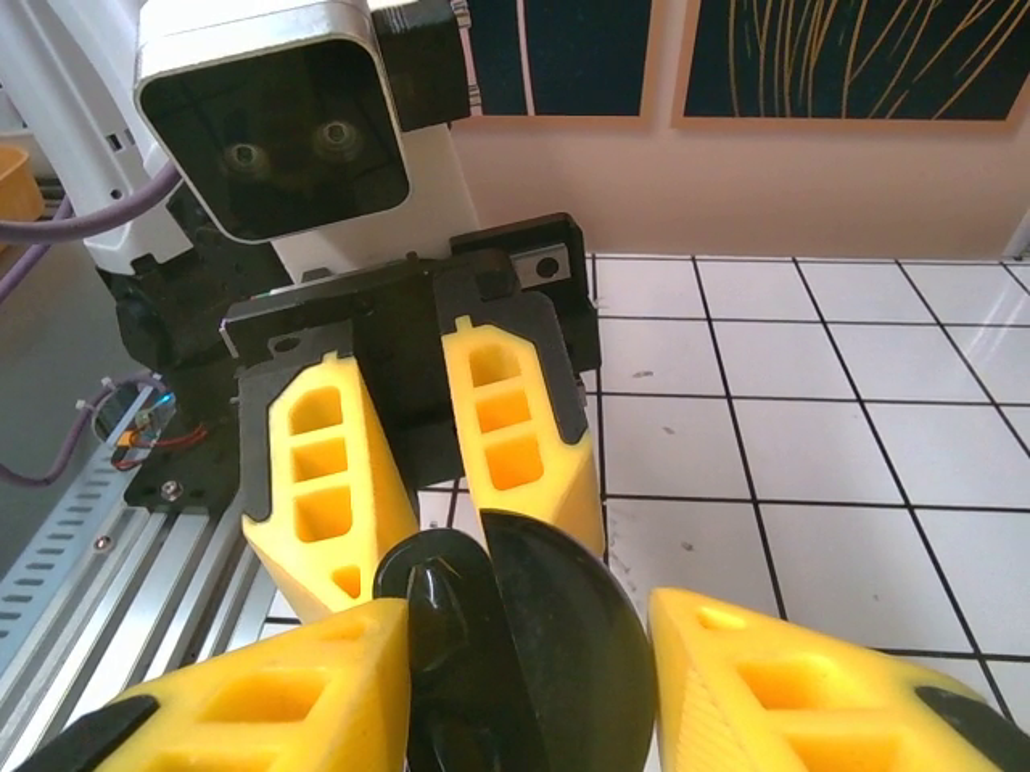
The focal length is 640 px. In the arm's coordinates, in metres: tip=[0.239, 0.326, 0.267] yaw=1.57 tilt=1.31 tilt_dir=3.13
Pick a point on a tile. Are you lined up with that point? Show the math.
Tile: at (813, 451)
Going straight down, the gripper lands at: (528, 627)
Gap right in the picture ~ 0.217 m
Gap up in the picture ~ 0.264 m
Picture right, in the arm's axes = (cos(yaw), sin(yaw)) = (cos(1.57), sin(1.57)) = (0.001, 1.000)
Picture up, in the arm's axes = (-sin(yaw), cos(yaw)) = (-1.000, 0.001)
Move = gap right * picture right + gap up * picture up = 0.217 * (0.001, 1.000) + 0.264 * (-1.000, 0.001) = (-0.264, 0.217) m
Goal = tip + move = (0.239, 0.326) + (-0.264, 0.217) = (-0.025, 0.543) m
Distance to move = sqrt((-0.264)**2 + 0.217**2) = 0.342 m
Lined up (within 0.02 m)? 0.342 >= 0.02, so no
